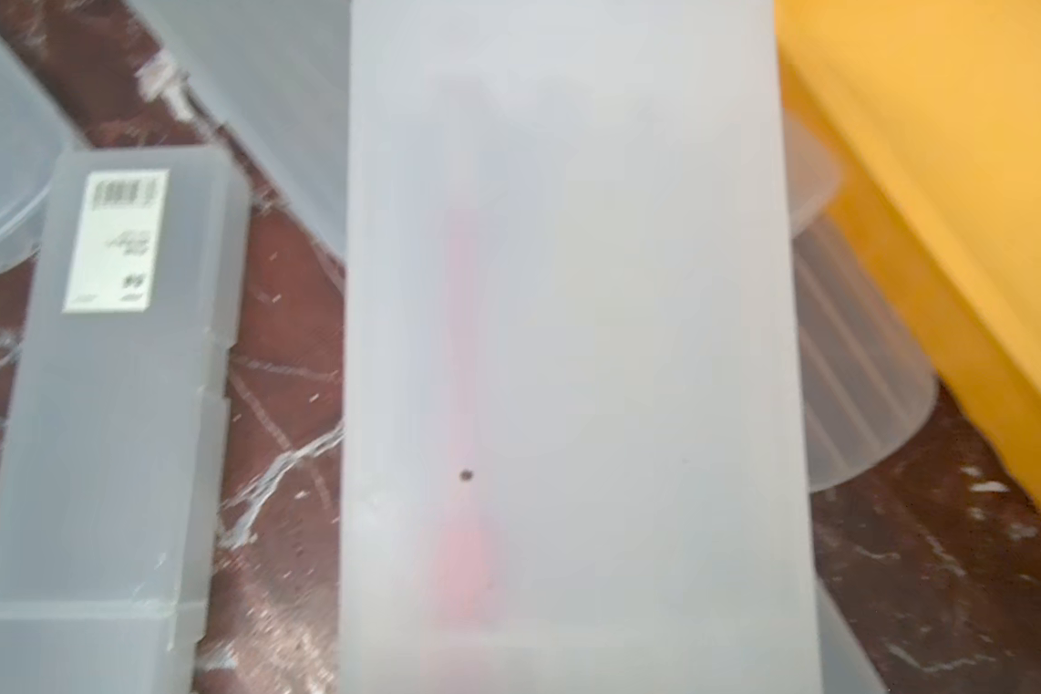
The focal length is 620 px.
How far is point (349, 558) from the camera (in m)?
0.08
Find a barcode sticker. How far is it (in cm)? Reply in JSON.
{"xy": [124, 195], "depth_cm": 25.0}
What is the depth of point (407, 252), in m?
0.09
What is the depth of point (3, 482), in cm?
22.9
